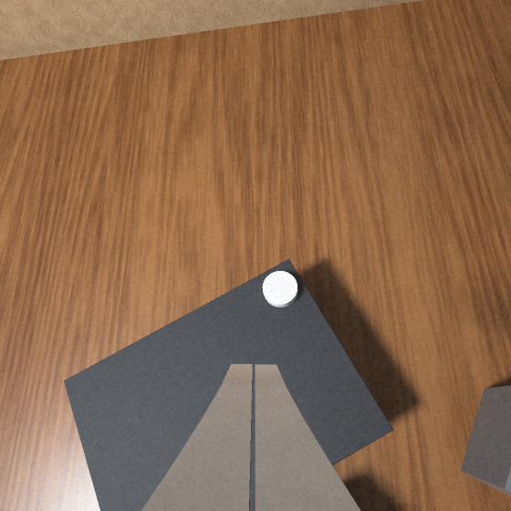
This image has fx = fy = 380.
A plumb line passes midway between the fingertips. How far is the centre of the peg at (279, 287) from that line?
approx. 79 mm
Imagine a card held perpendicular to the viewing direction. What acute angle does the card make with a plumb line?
approx. 67 degrees
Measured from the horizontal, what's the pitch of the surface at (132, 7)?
approx. 90 degrees
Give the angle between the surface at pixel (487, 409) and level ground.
approx. 90 degrees
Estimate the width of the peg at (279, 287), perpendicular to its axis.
approx. 27 mm
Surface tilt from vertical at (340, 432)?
approx. 90 degrees
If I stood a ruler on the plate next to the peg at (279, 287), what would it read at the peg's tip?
approx. 9 mm
